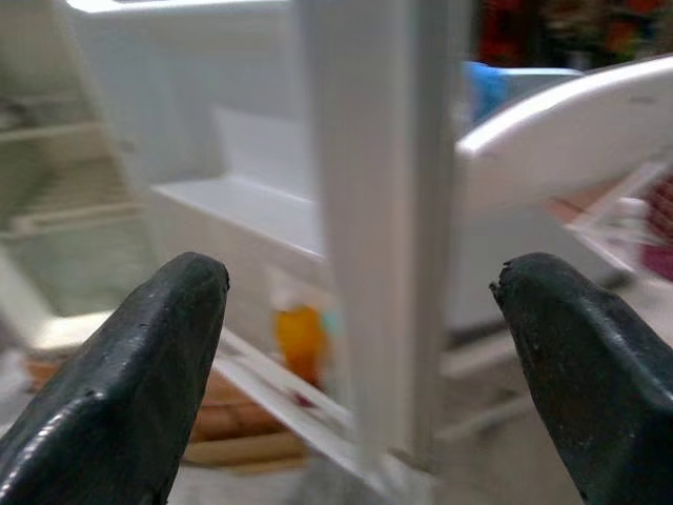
Okay, the surface at (592,344) versus the surface at (326,337): which one's closer to the camera? Reply in plain English.
Answer:
The surface at (592,344), I think.
distance from camera to the surface at (43,157)? Reply in plain English.
Answer:
Roughly 944 millimeters.
Give the depth of the surface at (624,439) relative to the camera. Reply in plain English.
Answer:
That's 64 millimeters.
Which is nearer to the camera, would you say: the surface at (337,81) or the surface at (461,133)? Reply in plain English.
Answer:
The surface at (337,81), I think.
need distance the surface at (337,81) to the surface at (592,344)
Reply in plain English.
Answer:
Roughly 222 millimeters.
Camera distance of the surface at (76,310)? Reply in plain English.
Answer:
It's about 927 millimeters away.
Now find how far the surface at (326,337) is from the surface at (461,133). Reply in plain English.
Answer:
It's about 338 millimeters.
